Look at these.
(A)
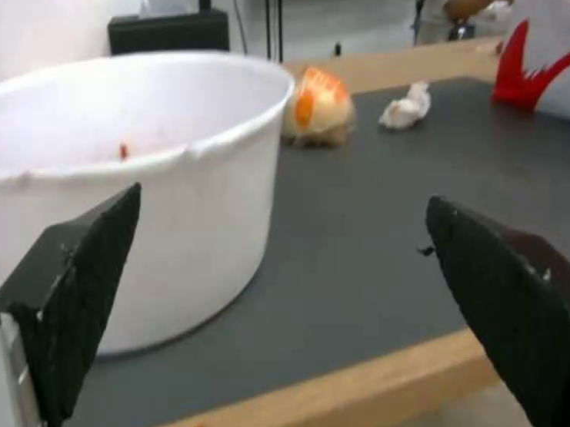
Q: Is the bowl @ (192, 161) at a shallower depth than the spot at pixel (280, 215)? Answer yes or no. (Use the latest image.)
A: yes
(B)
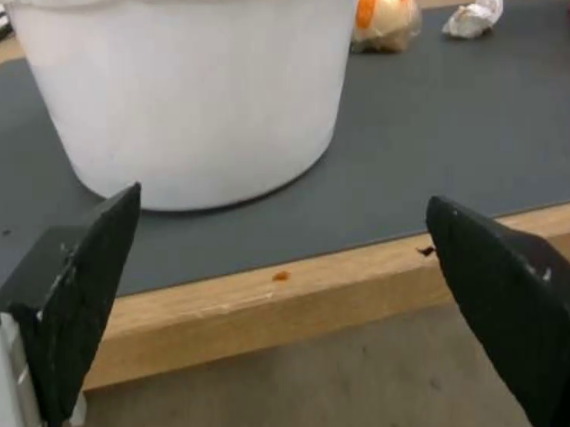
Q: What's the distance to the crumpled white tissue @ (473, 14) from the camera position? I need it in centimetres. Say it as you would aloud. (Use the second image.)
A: forty-two centimetres
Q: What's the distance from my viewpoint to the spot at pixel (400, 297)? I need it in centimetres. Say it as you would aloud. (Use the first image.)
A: twenty-four centimetres
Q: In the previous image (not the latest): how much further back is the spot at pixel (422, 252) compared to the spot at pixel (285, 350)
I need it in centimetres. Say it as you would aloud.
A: seven centimetres
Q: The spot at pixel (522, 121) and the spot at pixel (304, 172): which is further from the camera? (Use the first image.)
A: the spot at pixel (522, 121)
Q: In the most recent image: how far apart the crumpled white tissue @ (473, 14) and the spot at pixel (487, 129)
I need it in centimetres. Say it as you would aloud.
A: twenty centimetres
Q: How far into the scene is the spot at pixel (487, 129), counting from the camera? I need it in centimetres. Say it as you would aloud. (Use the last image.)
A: twenty-eight centimetres
